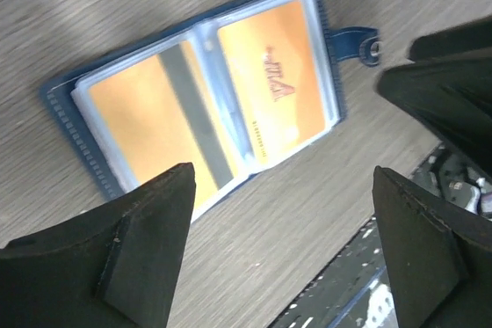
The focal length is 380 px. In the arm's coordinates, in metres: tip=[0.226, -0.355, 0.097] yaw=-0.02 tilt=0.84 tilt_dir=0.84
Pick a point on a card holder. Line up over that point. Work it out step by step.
Card holder: pixel (218, 96)
Where the gripper would land: (205, 131)
Gap right in the image ≈ 0.008 m
Gap up in the image ≈ 0.019 m
Image right, in the arm's axes = (cos(yaw), sin(yaw)) = (cos(-0.02), sin(-0.02)) = (1.000, -0.020)
Image up, in the arm's axes = (-sin(yaw), cos(yaw)) = (0.020, 1.000)
Move = gap right × image right + gap up × image up = 0.008 × (1.000, -0.020) + 0.019 × (0.020, 1.000) = (0.008, 0.019) m
New position = tip + move = (0.226, -0.355) + (0.008, 0.019) = (0.234, -0.336) m
Distance to move = √(0.008² + 0.019²) = 0.021 m
Lined up before the move (within 0.02 m)? 0.021 ≥ 0.02, so no
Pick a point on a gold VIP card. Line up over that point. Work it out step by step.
Gold VIP card: pixel (155, 107)
Where the gripper would land: (205, 131)
Gap right in the image ≈ -0.025 m
Gap up in the image ≈ 0.017 m
Image right, in the arm's axes = (cos(yaw), sin(yaw)) = (cos(-0.02), sin(-0.02)) = (1.000, -0.020)
Image up, in the arm's axes = (-sin(yaw), cos(yaw)) = (0.020, 1.000)
Move = gap right × image right + gap up × image up = -0.025 × (1.000, -0.020) + 0.017 × (0.020, 1.000) = (-0.025, 0.018) m
New position = tip + move = (0.226, -0.355) + (-0.025, 0.018) = (0.201, -0.337) m
Distance to move = √((-0.025)² + 0.018²) = 0.031 m
Lined up before the move (within 0.02 m)? 0.031 ≥ 0.02, so no
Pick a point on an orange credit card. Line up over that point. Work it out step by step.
Orange credit card: pixel (266, 47)
Where the gripper would land: (205, 131)
Gap right in the image ≈ 0.038 m
Gap up in the image ≈ 0.043 m
Image right, in the arm's axes = (cos(yaw), sin(yaw)) = (cos(-0.02), sin(-0.02)) = (1.000, -0.020)
Image up, in the arm's axes = (-sin(yaw), cos(yaw)) = (0.020, 1.000)
Move = gap right × image right + gap up × image up = 0.038 × (1.000, -0.020) + 0.043 × (0.020, 1.000) = (0.039, 0.042) m
New position = tip + move = (0.226, -0.355) + (0.039, 0.042) = (0.265, -0.313) m
Distance to move = √(0.039² + 0.042²) = 0.057 m
Lined up before the move (within 0.02 m)? 0.057 ≥ 0.02, so no
